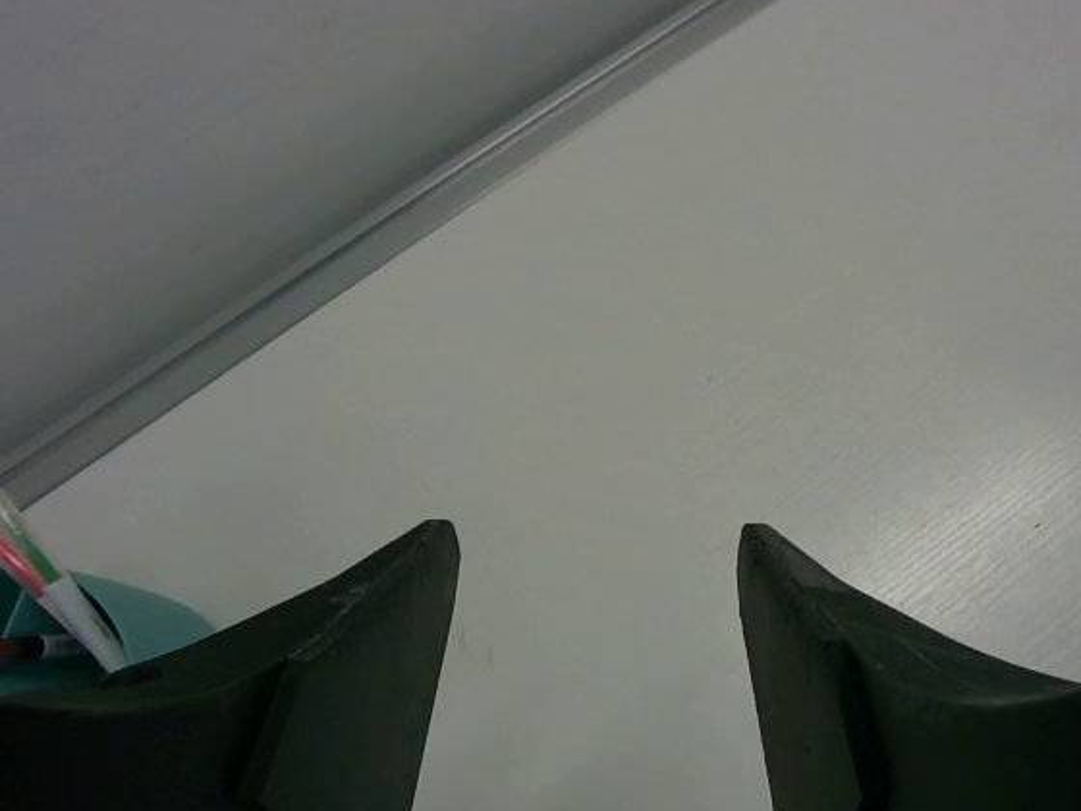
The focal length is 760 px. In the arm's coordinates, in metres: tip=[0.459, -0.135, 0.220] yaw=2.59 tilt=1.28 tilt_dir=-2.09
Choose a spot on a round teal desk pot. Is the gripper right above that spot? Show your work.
Round teal desk pot: pixel (151, 624)
Where the gripper would land: (674, 670)
Gap right in the picture ≈ -0.218 m
Gap up in the picture ≈ 0.015 m
Picture right, in the arm's axes = (cos(yaw), sin(yaw)) = (cos(2.59), sin(2.59)) = (-0.852, 0.524)
Picture up, in the arm's axes = (-sin(yaw), cos(yaw)) = (-0.524, -0.852)
Move = gap right × picture right + gap up × picture up = -0.218 × (-0.852, 0.524) + 0.015 × (-0.524, -0.852) = (0.178, -0.127) m
Goal = tip + move = (0.459, -0.135) + (0.178, -0.127) = (0.637, -0.262) m
Length of the move = √(0.178² + (-0.127)²) = 0.219 m
Lined up (within 0.02 m)? 0.219 ≥ 0.02, so no
